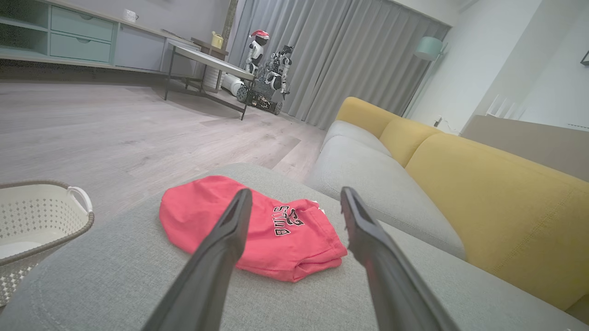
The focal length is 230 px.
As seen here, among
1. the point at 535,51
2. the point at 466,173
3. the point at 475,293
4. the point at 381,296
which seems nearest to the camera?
the point at 381,296

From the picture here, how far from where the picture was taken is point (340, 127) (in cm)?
223.0

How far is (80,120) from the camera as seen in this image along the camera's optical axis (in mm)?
1140

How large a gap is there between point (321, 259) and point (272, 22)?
4.092m

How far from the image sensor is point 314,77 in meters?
3.632

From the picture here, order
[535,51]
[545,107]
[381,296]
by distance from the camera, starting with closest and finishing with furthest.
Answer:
[381,296]
[545,107]
[535,51]

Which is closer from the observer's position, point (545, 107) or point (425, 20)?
point (545, 107)

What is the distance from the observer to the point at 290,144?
7.394 ft

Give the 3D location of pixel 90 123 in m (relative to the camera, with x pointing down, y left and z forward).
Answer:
(-0.273, 1.077, 1.146)

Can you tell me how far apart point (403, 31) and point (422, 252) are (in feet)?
12.449

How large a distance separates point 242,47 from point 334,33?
150.0 cm

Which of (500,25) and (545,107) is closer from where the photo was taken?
(545,107)

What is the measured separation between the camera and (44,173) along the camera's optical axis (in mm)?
753

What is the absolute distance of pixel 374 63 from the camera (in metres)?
3.413

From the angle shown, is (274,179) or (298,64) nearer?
(274,179)

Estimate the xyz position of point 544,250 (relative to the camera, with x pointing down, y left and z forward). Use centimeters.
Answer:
(21.4, -70.8, 59.7)

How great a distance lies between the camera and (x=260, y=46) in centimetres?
337.8

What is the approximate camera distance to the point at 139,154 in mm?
1082

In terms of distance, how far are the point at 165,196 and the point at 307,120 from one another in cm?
369.6

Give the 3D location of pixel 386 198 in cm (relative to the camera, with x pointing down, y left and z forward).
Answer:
(8.0, -31.6, 77.2)

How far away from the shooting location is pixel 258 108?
3.258 metres

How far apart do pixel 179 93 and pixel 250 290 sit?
8.588 feet

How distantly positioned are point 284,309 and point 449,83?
2.869m
